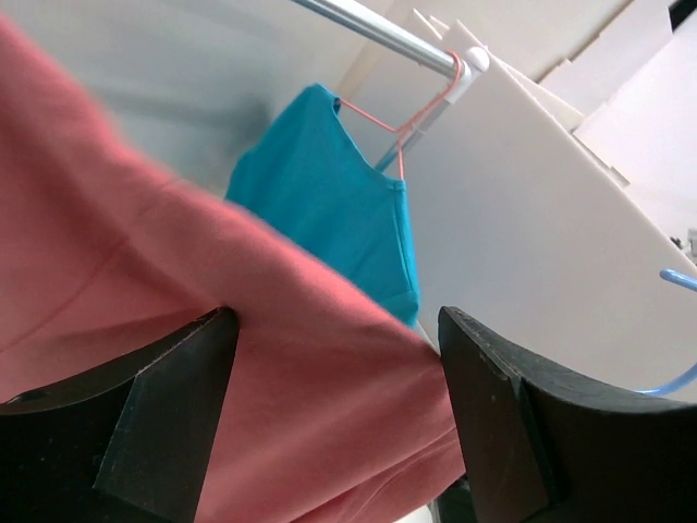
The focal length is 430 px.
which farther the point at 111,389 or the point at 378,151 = the point at 378,151
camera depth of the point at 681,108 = 1.549 m
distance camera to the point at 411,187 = 0.759 m
